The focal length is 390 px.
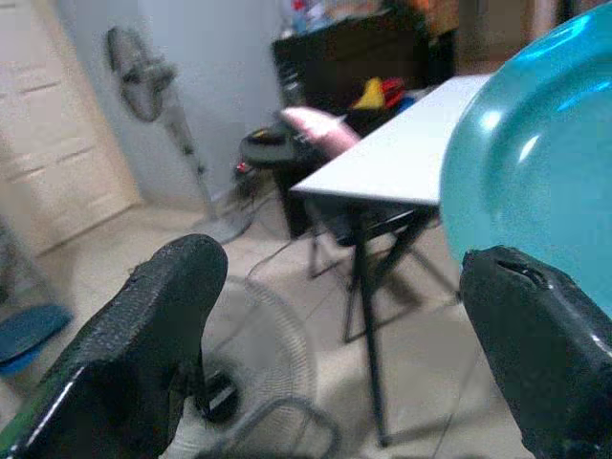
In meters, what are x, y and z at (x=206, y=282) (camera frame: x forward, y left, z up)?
(0.088, 0.023, -0.012)

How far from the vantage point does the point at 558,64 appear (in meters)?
0.216

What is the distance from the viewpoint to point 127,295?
69mm

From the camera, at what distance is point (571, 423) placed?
0.063 metres

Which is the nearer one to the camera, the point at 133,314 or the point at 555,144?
the point at 133,314

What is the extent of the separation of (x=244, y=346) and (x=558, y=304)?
745mm

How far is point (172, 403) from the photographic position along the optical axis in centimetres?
7.0

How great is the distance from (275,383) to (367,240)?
0.357 meters

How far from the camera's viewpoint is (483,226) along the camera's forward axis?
0.234m

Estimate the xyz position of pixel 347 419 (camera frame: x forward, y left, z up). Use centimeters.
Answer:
(91.0, -8.9, -44.1)

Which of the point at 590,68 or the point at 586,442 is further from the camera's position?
the point at 590,68

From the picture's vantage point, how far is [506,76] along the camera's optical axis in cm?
23.3

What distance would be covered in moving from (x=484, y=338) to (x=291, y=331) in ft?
2.386

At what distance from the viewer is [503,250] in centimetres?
8.8

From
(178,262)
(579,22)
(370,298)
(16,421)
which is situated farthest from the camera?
(370,298)

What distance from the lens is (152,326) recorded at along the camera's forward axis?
0.065 m

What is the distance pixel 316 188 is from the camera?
0.554m

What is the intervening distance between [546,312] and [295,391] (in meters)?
0.814

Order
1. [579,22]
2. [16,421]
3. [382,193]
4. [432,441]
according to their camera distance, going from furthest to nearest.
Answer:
1. [432,441]
2. [382,193]
3. [579,22]
4. [16,421]

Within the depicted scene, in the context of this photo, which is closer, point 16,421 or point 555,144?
point 16,421

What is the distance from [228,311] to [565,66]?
0.682 meters

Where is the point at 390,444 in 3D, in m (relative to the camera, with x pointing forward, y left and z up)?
(0.862, -0.180, -0.473)
